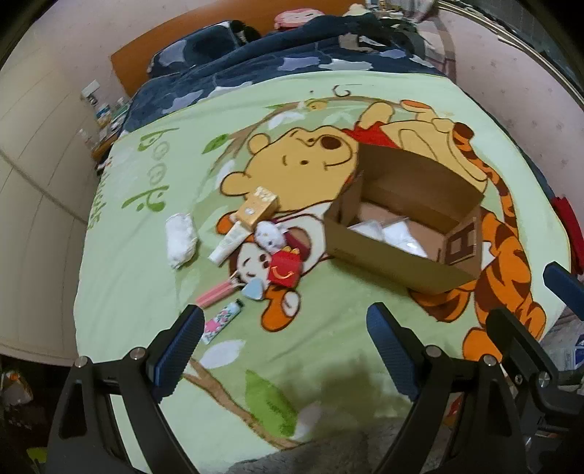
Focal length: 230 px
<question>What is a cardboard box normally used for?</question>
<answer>It is normally used for storing or carrying things.</answer>
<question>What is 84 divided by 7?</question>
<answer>84 divided by 7 is 12.</answer>
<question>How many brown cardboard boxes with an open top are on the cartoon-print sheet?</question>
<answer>There is one brown cardboard box with an open top.</answer>
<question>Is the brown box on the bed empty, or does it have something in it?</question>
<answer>Has something in it</answer>
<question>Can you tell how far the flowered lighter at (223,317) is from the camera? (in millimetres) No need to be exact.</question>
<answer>394</answer>
